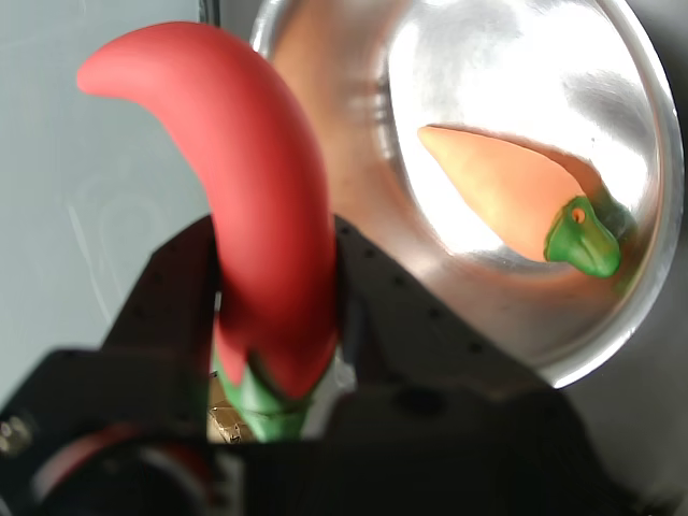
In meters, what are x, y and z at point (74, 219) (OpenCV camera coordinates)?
(-0.254, -0.041, 0.397)

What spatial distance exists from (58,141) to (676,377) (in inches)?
20.78

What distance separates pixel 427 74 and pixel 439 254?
4.32 inches

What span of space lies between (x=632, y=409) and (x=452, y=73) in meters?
0.24

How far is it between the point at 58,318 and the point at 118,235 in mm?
112

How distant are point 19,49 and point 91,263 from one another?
9.44 inches

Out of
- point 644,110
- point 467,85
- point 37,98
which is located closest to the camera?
point 644,110

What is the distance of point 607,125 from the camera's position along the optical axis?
18.8 centimetres

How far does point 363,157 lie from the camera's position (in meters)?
0.28

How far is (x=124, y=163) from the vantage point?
1.352ft

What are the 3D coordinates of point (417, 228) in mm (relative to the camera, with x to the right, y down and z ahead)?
(53, -20, 287)

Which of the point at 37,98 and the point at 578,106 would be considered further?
the point at 37,98

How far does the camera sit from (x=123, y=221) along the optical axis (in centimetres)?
42.9

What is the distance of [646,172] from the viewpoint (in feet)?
0.58

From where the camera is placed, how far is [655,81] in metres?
0.09

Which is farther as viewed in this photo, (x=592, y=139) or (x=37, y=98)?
(x=37, y=98)

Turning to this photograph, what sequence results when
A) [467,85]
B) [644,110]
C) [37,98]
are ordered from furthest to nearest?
[37,98] → [467,85] → [644,110]

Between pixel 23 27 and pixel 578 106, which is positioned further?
pixel 23 27

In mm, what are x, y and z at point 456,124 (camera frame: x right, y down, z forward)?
(72, -80, 254)

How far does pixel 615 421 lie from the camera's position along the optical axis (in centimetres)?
24.1

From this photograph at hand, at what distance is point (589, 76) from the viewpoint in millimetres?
185

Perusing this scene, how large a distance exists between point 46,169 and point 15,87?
94 millimetres

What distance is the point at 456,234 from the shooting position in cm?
27.3
